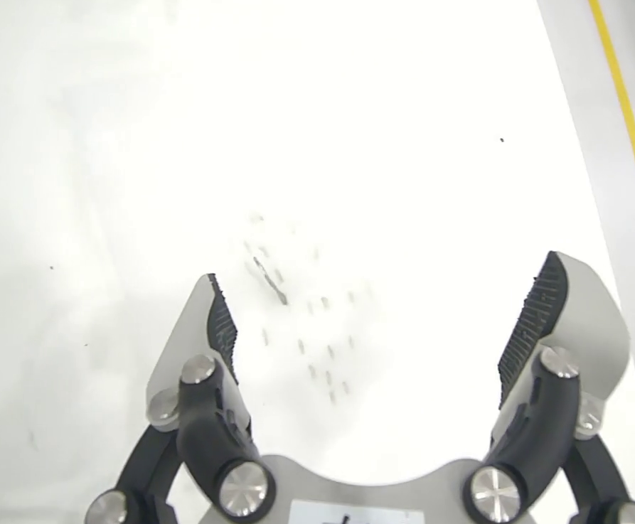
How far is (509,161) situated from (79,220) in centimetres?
30.0

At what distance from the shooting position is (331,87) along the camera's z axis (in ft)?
0.746

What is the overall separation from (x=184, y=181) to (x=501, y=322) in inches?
9.44

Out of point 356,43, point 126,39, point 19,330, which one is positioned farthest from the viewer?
point 356,43

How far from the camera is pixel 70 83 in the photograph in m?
0.194

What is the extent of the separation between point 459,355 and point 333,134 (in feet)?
0.583

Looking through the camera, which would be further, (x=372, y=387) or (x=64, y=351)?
(x=372, y=387)

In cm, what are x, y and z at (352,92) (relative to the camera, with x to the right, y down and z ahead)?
(2.6, -11.9, 23.1)

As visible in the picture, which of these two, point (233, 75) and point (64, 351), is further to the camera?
point (233, 75)

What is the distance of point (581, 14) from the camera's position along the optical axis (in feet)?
4.691

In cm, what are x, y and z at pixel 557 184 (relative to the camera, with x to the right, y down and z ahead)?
(21.3, -6.9, 27.0)

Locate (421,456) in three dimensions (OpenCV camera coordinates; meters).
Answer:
(0.070, 0.130, 0.216)

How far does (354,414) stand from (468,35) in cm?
30.6

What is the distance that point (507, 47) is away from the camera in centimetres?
26.8

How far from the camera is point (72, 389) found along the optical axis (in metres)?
0.182

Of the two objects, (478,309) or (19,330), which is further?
(478,309)

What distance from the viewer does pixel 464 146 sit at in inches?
9.82

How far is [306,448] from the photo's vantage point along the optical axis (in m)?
0.201

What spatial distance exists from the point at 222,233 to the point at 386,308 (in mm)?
113

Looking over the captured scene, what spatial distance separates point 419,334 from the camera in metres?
0.225

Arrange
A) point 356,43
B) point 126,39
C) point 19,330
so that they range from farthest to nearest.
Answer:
point 356,43 > point 126,39 > point 19,330

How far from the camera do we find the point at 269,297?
20.5 centimetres

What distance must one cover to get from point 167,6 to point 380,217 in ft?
0.617
